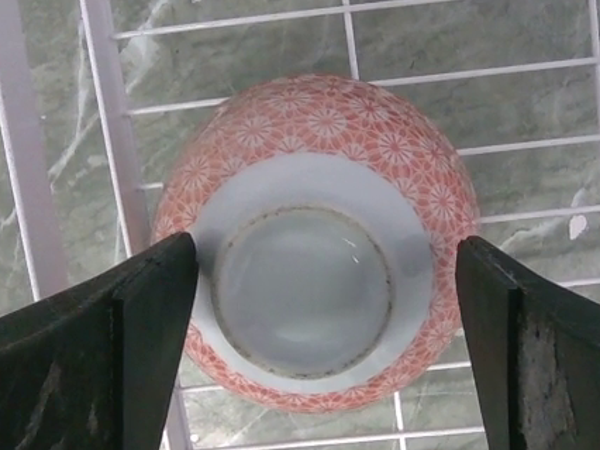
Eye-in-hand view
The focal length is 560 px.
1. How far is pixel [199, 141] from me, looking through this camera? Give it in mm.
162 millimeters, roughly.
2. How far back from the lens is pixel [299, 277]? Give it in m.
It's 0.145 meters away.
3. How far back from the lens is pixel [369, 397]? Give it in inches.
About 6.6 inches.
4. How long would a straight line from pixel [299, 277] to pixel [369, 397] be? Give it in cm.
They're about 4.9 centimeters apart.
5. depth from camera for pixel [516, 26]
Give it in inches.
That's 8.7 inches.
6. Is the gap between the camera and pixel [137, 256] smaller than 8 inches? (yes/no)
yes
